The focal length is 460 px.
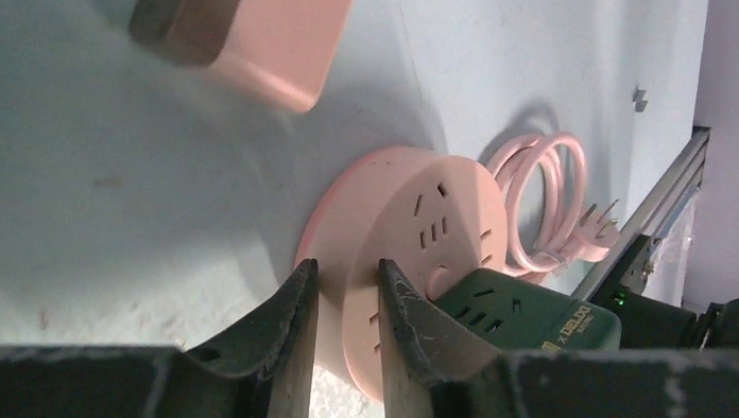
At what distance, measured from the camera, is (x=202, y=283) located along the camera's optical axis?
13.9 cm

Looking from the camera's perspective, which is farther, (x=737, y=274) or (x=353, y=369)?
(x=737, y=274)

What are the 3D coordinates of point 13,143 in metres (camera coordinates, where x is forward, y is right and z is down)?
(0.099, -0.080, -0.015)

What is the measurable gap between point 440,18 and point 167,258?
0.14m

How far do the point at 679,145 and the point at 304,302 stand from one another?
519mm

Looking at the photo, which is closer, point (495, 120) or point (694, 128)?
point (495, 120)

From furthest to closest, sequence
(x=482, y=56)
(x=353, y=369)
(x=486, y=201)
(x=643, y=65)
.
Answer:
(x=643, y=65) → (x=482, y=56) → (x=486, y=201) → (x=353, y=369)

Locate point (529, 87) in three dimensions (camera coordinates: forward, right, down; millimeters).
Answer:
(251, 87, -66)

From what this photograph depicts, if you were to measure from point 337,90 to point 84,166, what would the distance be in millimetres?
83

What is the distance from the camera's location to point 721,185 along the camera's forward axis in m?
0.59

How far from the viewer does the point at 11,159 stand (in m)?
0.10

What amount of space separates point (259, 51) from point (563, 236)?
23.9 centimetres

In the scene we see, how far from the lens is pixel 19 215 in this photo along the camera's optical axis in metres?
0.10

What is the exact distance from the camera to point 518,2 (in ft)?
0.74

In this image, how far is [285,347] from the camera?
0.09 metres

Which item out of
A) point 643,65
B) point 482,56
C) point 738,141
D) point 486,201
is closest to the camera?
point 486,201

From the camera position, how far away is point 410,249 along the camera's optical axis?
0.16m

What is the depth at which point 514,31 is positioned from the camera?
0.23 meters

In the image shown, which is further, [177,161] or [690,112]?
[690,112]

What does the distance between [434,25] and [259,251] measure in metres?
0.12

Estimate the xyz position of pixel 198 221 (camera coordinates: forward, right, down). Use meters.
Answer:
(0.134, -0.051, 0.004)

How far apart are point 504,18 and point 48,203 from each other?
0.20m

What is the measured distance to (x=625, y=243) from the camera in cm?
43.8
